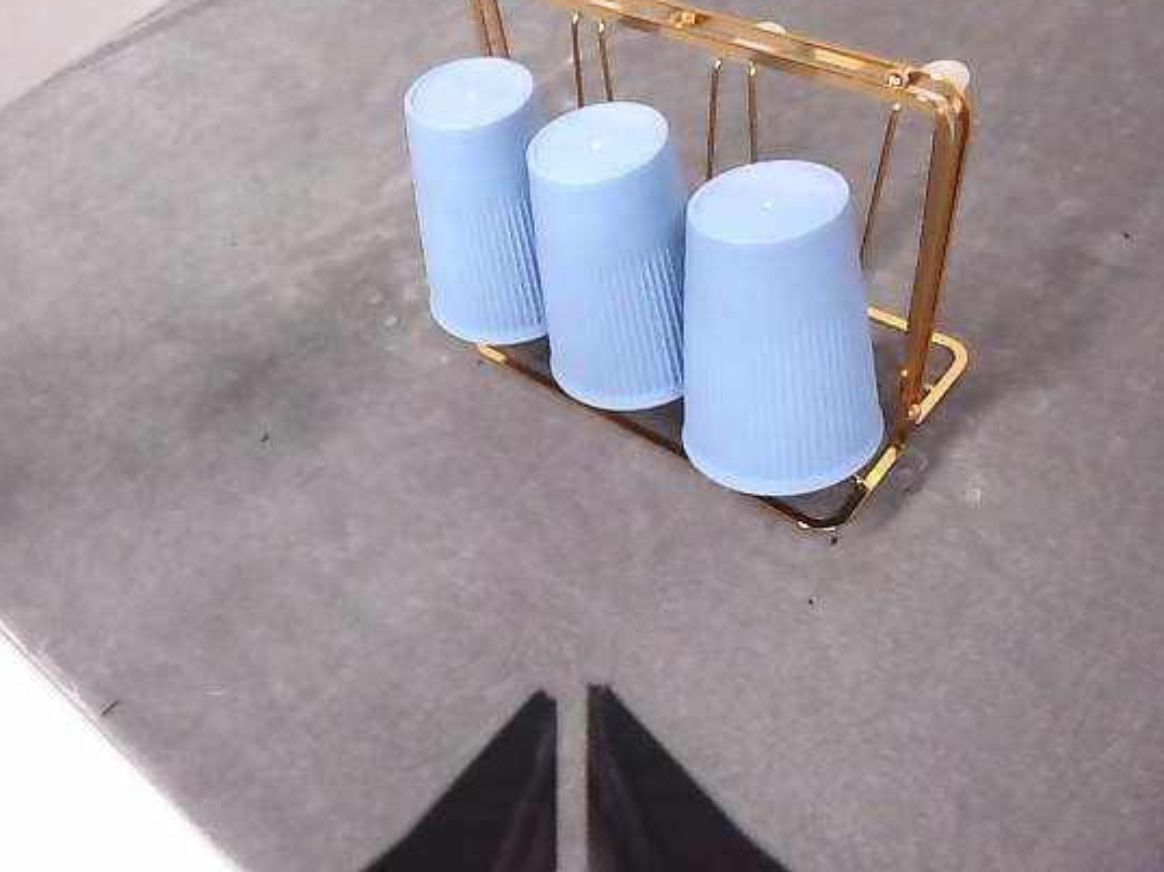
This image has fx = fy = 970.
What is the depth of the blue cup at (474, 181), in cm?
42.5
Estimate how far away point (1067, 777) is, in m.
0.35
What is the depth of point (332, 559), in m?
0.47
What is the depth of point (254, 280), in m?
0.61
